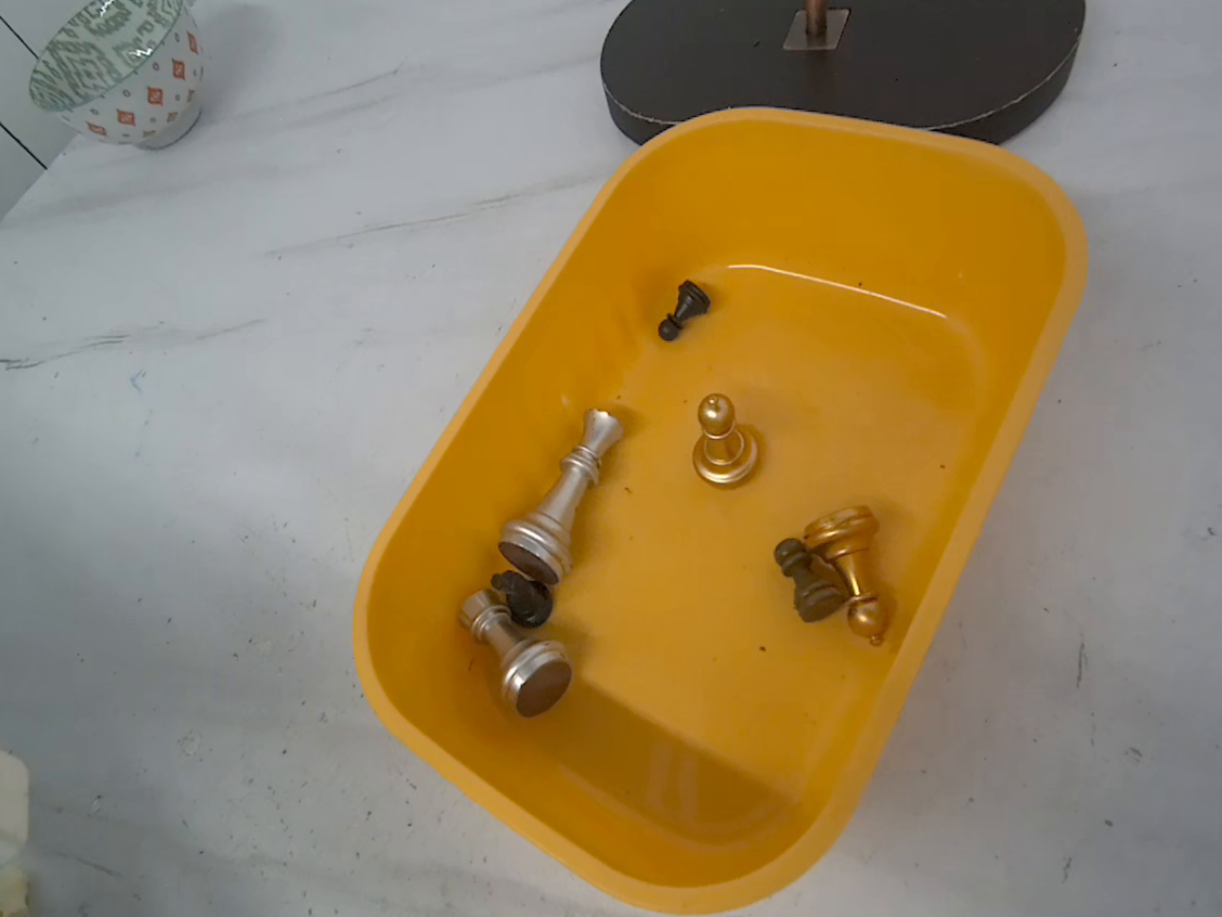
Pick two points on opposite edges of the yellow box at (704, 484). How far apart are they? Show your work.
Physical size ~ 24.5 cm
Opposite edges: (536, 847), (873, 123)
Size in the image = sqrt((873 - 536)**2 + (847 - 123)**2) = 799 px
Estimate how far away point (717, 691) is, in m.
0.26
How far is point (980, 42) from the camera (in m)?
0.31
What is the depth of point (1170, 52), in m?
0.31
